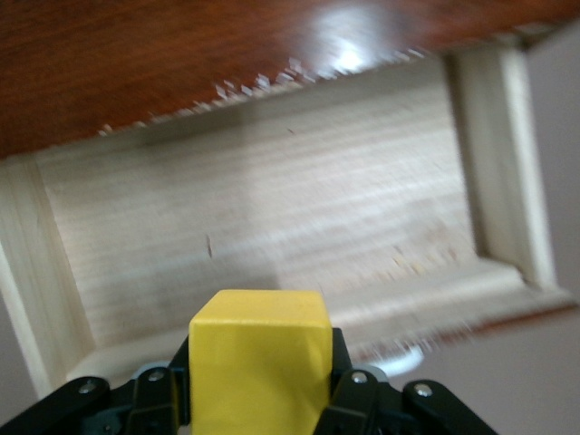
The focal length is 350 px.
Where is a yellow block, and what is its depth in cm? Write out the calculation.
Position in the image: (260, 343)
Edge pixels: (189, 362), (331, 362)
Span in pixels = 331 − 189 = 142 px
Real span ≈ 4.8 cm
Depth = focal length × real span ÷ span in pixels = 350 × 4.8 ÷ 142 = 11.8 cm
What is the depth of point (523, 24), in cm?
15.8
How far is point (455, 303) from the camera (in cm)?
21.3
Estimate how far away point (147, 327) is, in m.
0.26
